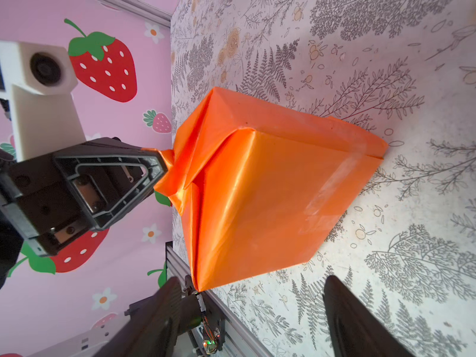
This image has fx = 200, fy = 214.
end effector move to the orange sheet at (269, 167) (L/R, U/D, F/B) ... 1.0 centimetres right, 4.1 centimetres up, 3.7 centimetres forward
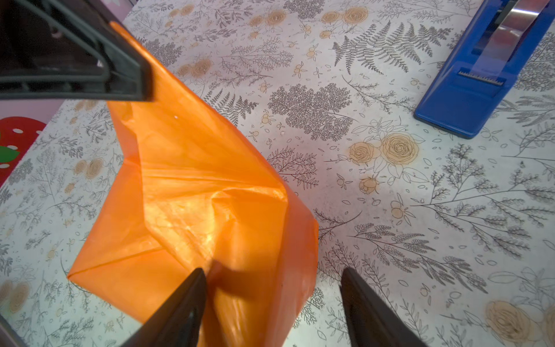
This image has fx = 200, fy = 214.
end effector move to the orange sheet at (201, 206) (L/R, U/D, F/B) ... 3.6 centimetres left, 2.6 centimetres up, 2.1 centimetres forward
